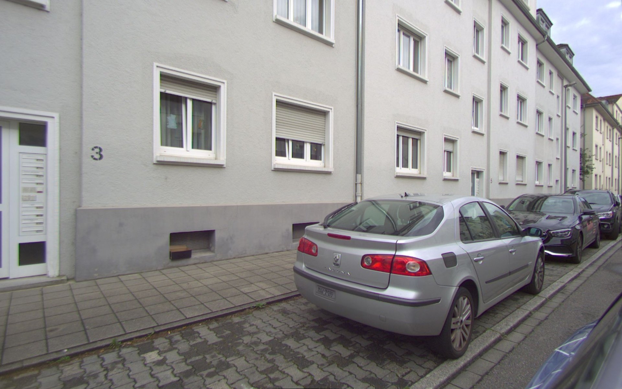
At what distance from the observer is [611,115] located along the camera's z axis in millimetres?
37831

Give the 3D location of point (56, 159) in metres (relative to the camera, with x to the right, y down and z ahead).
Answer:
(-3.61, -0.43, 4.63)

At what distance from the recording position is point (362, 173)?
8649 mm

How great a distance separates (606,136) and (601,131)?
5.07m

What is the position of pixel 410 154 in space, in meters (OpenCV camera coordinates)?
(3.37, -1.15, 10.44)

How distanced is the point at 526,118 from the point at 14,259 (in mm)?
21553

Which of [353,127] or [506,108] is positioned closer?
[353,127]

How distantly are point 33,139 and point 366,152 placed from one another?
684 cm

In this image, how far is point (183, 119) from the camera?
235 inches

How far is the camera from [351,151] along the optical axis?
856 centimetres

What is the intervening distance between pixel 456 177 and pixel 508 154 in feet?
19.5

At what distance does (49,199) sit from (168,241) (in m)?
1.78

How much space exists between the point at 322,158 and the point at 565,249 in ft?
17.9

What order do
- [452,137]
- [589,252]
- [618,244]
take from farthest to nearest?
[452,137] > [618,244] > [589,252]

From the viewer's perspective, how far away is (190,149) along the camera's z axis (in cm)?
599

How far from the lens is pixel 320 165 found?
8.11m

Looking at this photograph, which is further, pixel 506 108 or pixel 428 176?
pixel 506 108

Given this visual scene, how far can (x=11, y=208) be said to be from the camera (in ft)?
14.6

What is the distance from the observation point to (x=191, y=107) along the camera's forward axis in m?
5.99

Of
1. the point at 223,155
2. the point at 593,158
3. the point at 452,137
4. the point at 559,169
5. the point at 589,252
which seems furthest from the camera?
the point at 593,158

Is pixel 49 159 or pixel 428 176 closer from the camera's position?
pixel 49 159

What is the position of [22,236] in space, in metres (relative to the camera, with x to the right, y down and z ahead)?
(-4.01, 0.61, 4.53)

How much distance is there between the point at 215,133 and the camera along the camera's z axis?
20.6 feet
